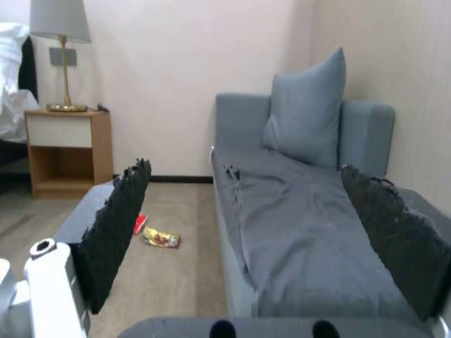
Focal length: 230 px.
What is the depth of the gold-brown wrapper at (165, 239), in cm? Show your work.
Physical size ≈ 19.8 cm
Edge pixels: (142, 234), (179, 243)
Size in the image = √((179 - 142)² + (243 - 234)²) = 38 px
Distance = focal length × physical size / size in the image = 230 × 19.8 / 38 = 119.8 cm
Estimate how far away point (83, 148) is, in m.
1.50
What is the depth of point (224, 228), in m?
0.75
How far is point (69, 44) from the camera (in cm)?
168.7
